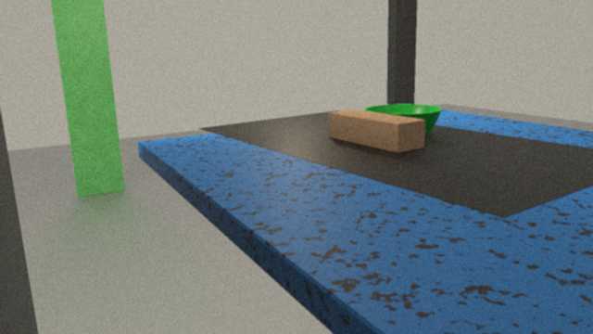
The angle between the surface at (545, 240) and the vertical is 90°.
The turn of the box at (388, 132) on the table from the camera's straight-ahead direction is 33°.
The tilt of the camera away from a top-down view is 76°.
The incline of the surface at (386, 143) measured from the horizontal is 90°.
